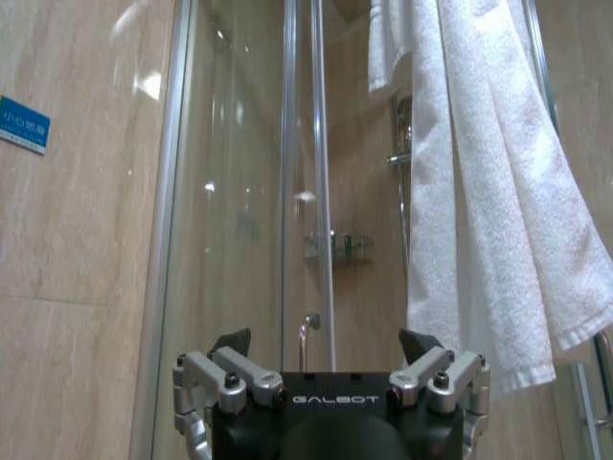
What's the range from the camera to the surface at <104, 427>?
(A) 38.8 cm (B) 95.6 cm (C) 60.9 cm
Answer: (C)
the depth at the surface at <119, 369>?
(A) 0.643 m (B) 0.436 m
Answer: (A)
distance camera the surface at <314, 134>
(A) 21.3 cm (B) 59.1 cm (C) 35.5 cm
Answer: (B)
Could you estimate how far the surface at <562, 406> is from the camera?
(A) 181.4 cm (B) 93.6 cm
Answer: (B)
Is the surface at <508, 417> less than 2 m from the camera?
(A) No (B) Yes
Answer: (B)
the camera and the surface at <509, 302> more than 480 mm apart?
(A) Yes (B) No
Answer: (B)
